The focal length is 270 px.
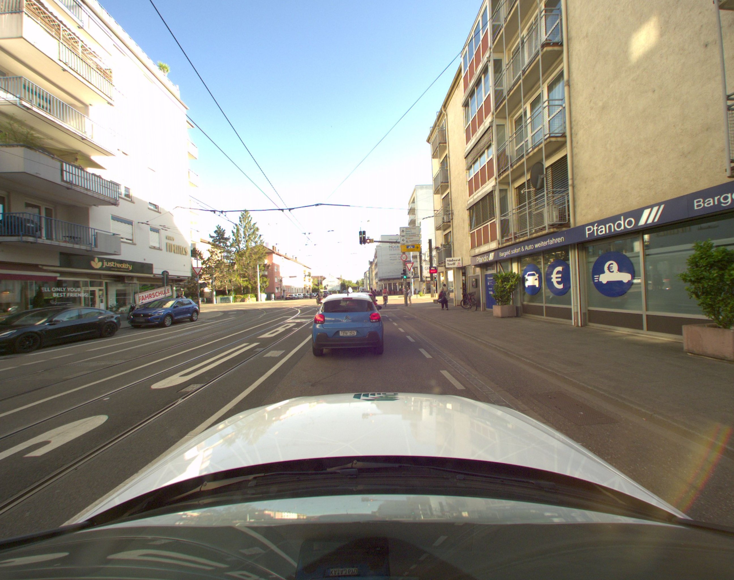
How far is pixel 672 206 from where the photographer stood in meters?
5.31

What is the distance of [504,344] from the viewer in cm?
661

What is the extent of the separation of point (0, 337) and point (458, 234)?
20294 millimetres

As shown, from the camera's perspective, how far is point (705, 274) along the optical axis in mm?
4446

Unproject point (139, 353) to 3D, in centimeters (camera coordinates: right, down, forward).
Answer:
(-635, 177, 750)

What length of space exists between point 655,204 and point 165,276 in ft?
77.4

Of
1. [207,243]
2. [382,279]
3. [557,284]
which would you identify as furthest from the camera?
[382,279]

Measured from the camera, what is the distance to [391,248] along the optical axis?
74.2 meters

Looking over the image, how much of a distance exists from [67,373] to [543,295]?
43.9 feet

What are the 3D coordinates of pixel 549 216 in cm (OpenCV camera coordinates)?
(565, -226, 874)

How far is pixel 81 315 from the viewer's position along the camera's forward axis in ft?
36.4

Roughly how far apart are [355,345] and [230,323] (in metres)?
10.8

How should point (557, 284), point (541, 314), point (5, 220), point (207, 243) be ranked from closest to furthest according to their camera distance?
point (557, 284) → point (541, 314) → point (5, 220) → point (207, 243)

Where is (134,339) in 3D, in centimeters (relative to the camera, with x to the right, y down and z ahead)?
(-937, 199, 1085)

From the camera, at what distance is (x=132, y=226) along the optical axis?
717 inches

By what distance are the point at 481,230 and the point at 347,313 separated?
9668mm

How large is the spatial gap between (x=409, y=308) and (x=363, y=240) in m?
7.40

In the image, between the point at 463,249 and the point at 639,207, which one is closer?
the point at 639,207

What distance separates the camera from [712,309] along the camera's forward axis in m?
4.56

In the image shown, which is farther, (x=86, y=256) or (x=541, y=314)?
(x=86, y=256)

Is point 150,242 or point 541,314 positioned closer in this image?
point 541,314

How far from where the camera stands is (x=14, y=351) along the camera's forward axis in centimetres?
880

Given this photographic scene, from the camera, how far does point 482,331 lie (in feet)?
27.9
